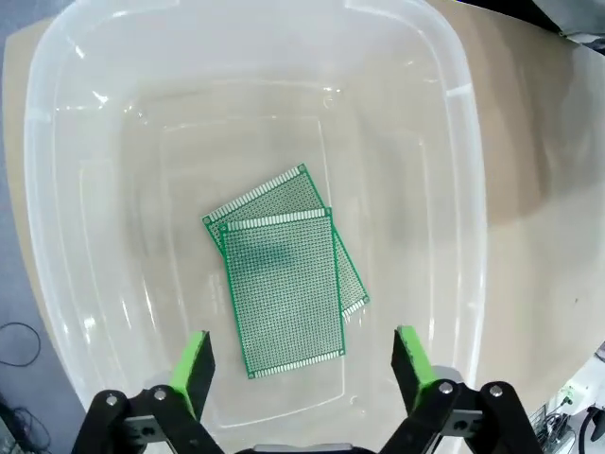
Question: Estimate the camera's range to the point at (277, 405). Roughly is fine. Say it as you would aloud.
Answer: Twenty-five centimetres.

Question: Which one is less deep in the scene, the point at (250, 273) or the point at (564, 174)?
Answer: The point at (250, 273).

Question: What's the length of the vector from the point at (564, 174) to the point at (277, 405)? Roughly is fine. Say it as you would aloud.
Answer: Forty-four centimetres.

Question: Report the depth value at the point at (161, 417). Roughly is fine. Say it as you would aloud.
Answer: Nine centimetres.

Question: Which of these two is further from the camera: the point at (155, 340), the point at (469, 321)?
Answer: The point at (155, 340).

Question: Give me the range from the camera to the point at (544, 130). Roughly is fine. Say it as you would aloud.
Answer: Thirty-three centimetres.

